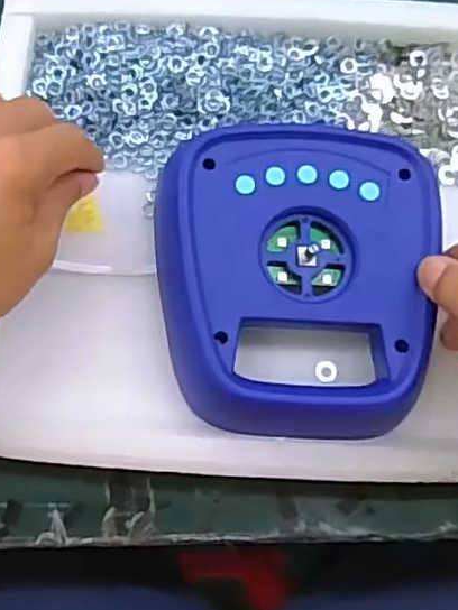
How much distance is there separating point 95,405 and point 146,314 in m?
0.06

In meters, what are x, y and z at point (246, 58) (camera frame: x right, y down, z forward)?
(0.010, -0.157, 0.437)

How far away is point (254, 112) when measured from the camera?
1.431 feet

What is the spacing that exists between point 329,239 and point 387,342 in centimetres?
6.7

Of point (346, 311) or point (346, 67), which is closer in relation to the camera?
point (346, 311)

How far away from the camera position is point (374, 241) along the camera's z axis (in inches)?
15.69

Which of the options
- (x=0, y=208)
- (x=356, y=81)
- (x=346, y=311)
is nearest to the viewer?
(x=0, y=208)

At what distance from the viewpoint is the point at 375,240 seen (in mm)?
399

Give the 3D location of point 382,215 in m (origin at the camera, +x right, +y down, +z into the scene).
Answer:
(0.085, -0.051, 0.403)

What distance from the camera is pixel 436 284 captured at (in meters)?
0.38

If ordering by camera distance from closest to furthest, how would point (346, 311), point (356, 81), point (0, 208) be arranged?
point (0, 208) → point (346, 311) → point (356, 81)

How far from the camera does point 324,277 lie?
0.40 meters

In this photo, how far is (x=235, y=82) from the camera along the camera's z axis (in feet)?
1.43

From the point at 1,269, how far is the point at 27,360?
0.09 meters

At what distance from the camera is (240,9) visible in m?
0.45

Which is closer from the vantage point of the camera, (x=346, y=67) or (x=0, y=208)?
(x=0, y=208)

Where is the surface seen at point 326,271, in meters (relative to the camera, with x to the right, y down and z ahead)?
(0.053, -0.020, 0.402)

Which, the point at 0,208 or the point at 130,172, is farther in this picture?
the point at 130,172

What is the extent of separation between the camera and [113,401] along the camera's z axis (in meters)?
0.39

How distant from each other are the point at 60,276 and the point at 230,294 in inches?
4.03

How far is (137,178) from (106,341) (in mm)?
104

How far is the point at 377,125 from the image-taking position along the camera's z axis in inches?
17.80

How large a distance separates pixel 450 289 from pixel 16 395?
237mm
